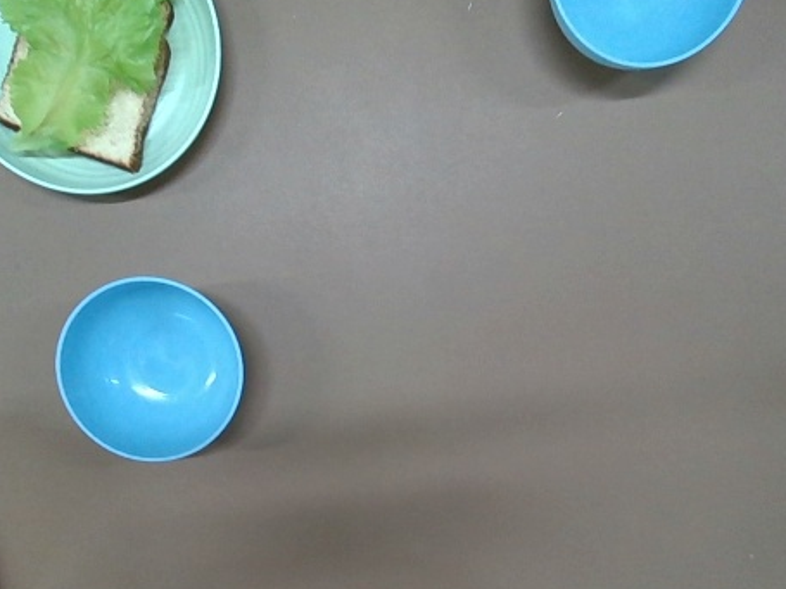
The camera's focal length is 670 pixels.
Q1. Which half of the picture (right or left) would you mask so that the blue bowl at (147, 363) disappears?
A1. left

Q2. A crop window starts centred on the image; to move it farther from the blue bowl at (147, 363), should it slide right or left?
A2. right

